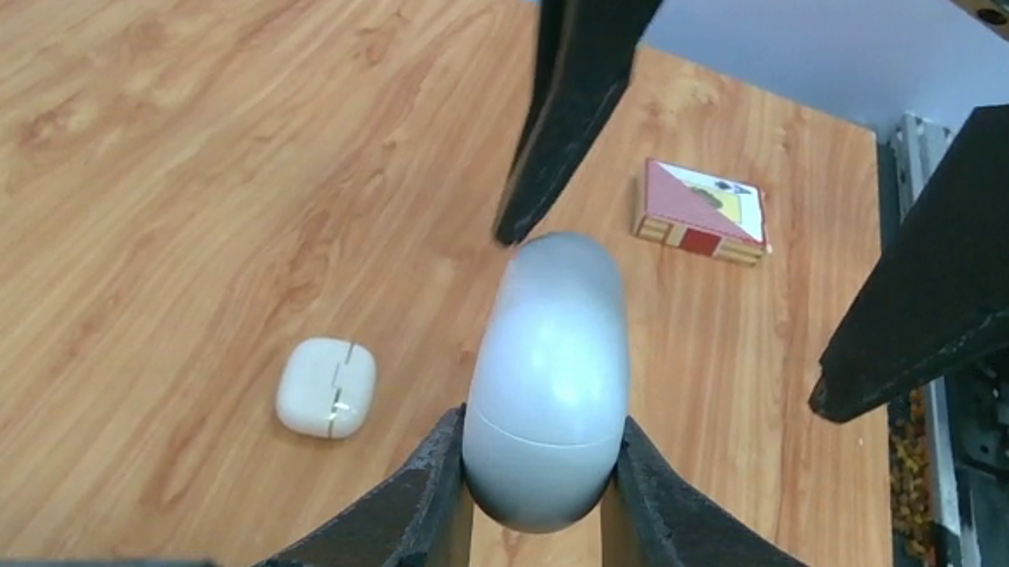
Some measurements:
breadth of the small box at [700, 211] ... 9 cm
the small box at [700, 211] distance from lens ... 53 cm
